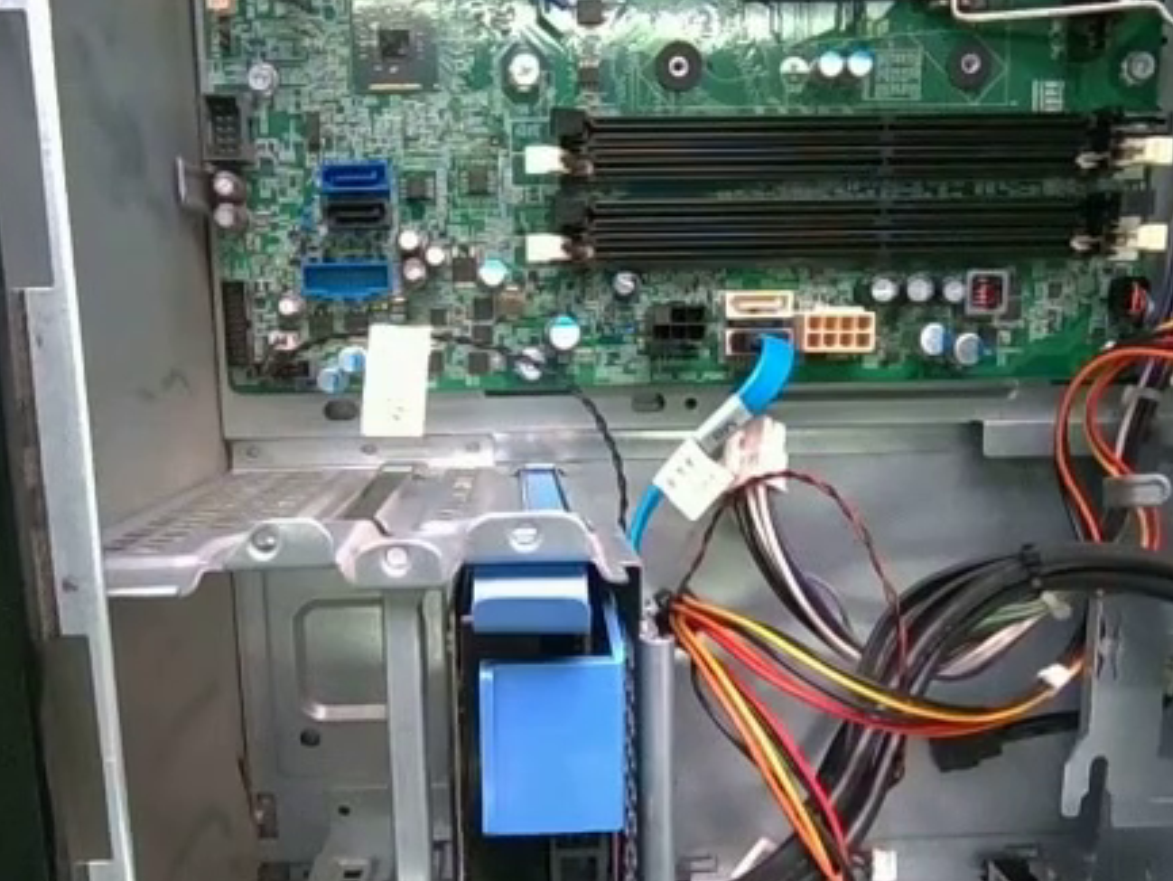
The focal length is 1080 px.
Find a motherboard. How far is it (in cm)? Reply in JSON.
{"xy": [608, 134], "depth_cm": 27.5}
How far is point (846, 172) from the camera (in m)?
0.279
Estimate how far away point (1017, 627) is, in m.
0.298
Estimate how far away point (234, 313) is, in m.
0.280
